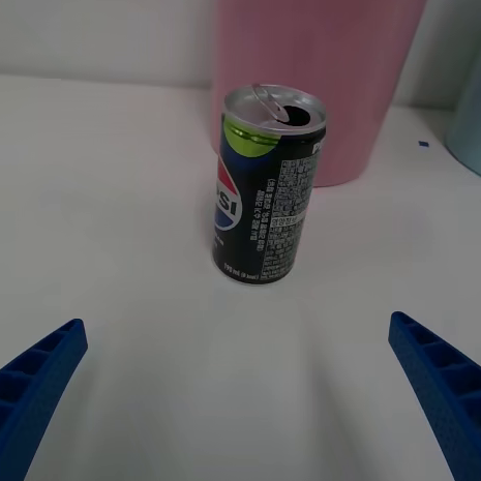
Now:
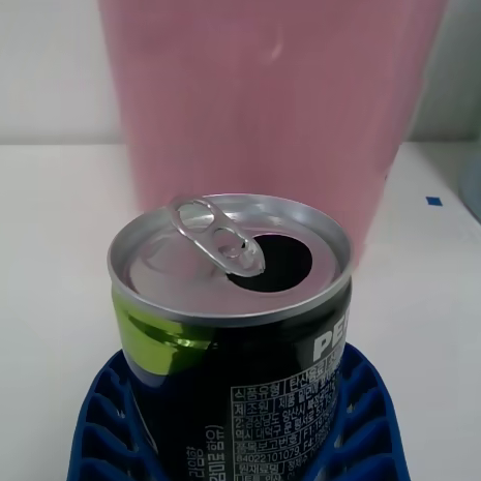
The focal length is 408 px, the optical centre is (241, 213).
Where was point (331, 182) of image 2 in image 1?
[353, 90]
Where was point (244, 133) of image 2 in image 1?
[304, 49]
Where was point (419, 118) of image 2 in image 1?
[418, 88]
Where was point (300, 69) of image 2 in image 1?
[342, 9]
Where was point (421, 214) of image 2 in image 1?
[413, 151]
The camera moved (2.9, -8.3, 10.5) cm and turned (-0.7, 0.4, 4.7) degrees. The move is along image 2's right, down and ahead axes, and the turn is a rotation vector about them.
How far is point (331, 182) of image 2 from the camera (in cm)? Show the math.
Same point in image 1: (353, 90)
Lens distortion: small
With the camera's turn undone = (353, 90) rotated by (0.7, -0.4, -4.7) degrees = (340, 76)
Shift in y = 76 - 182 = -106 px
Pixels from centre = 76 - 213 = -137 px
Depth = (focal length · move down - pixels from centre · move ahead) / shift = (408 · (-8.3) - (-137) · 10.5) / (-106) = (-3386.4 - (-1438.5)) / (-106) = -1947.9 / (-106) = 18.4 cm
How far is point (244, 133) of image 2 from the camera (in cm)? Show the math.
Same point in image 1: (304, 49)
Lens distortion: small
With the camera's turn undone = (304, 49) rotated by (0.7, -0.4, -4.7) degrees = (287, 39)
Shift in y = 39 - 133 = -94 px
Pixels from centre = 39 - 213 = -174 px
Depth = (focal length · move down - pixels from centre · move ahead) / shift = (408 · (-8.3) - (-174) · 10.5) / (-94) = (-3386.4 - (-1827)) / (-94) = -1559.4 / (-94) = 16.6 cm
